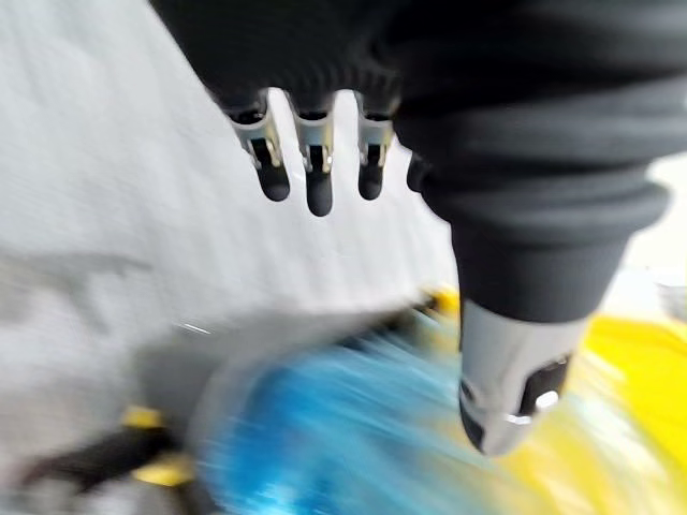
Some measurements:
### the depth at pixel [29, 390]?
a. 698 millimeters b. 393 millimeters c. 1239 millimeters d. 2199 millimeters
b.

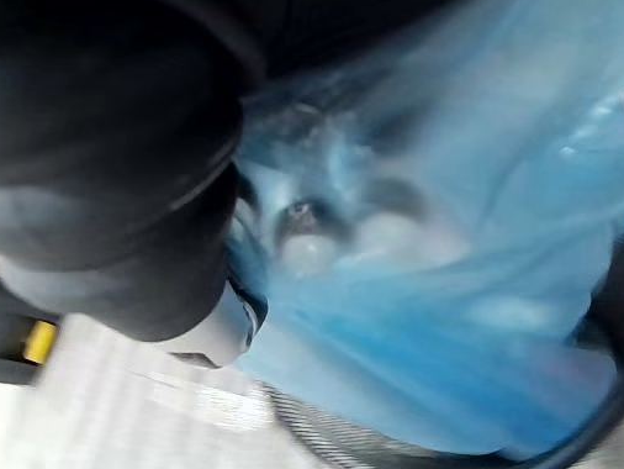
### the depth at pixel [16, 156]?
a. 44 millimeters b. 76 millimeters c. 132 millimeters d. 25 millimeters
a.

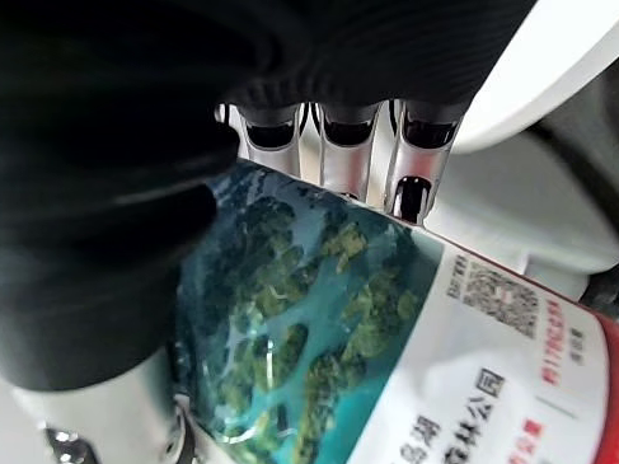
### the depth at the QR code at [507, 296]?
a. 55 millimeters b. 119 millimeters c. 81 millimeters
c.

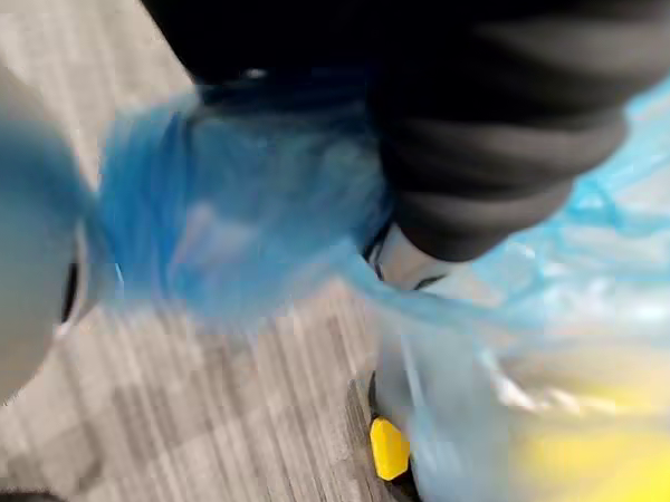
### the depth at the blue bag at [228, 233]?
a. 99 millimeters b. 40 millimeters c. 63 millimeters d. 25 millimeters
a.

